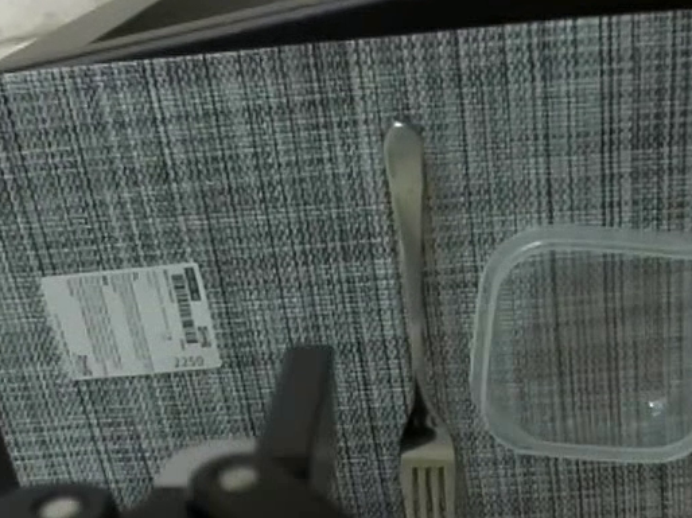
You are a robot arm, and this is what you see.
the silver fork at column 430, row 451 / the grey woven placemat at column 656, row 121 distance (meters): 0.154
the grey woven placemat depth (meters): 0.332
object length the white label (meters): 0.061
